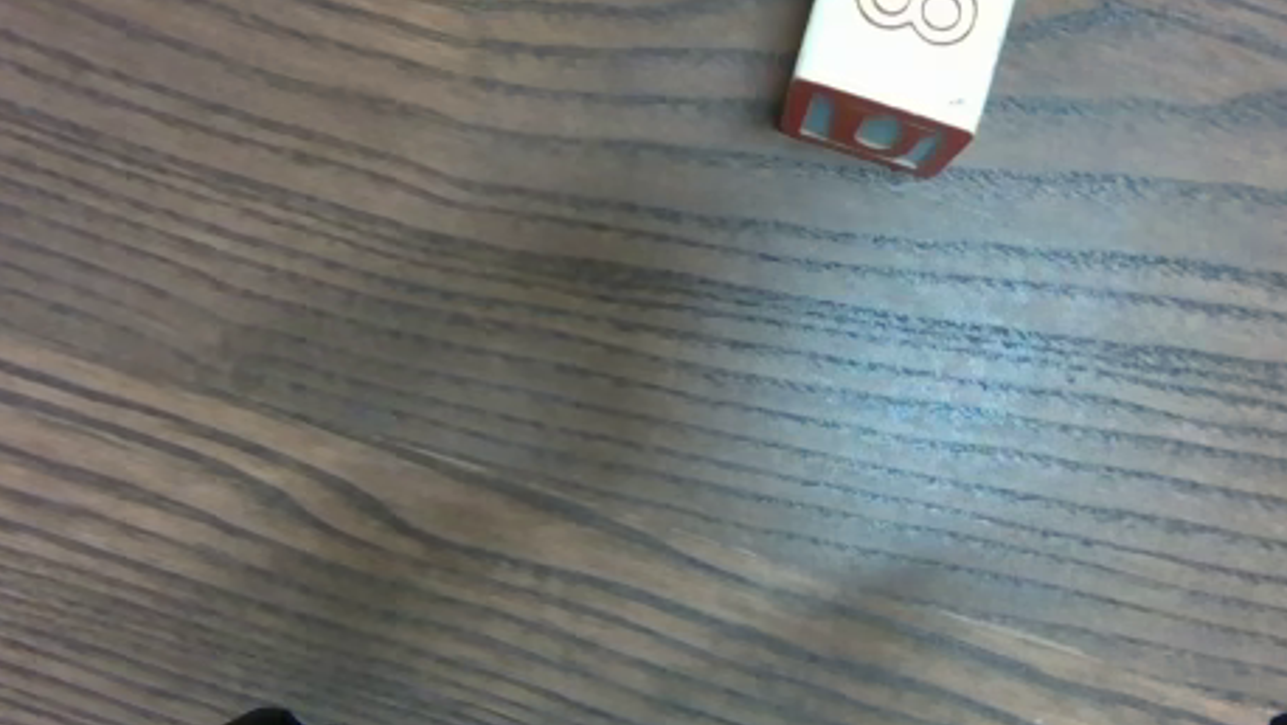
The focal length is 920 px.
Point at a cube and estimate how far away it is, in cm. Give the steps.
Position in the image: (909, 23)
Endpoints: (814, 13), (992, 65)
Apparent size = sqrt((992 - 814)^2 + (65 - 13)^2) = 185 px
Actual size ≈ 2.8 cm
Distance = focal length * actual size / apparent size = 920 * 2.8 / 185 = 13.9 cm
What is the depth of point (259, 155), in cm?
16.5
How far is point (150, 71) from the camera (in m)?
0.163
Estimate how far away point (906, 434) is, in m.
0.173
